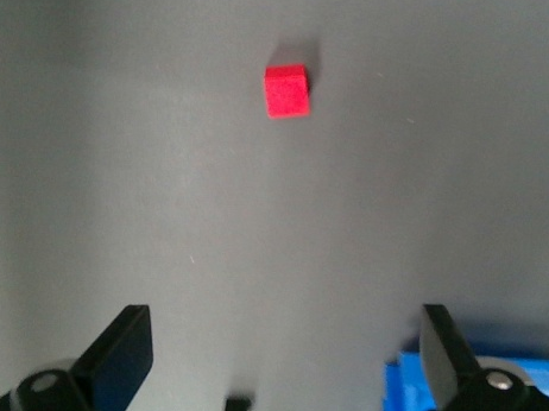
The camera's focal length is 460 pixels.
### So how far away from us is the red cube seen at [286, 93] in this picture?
39.8 cm.

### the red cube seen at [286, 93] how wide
3.7 cm.

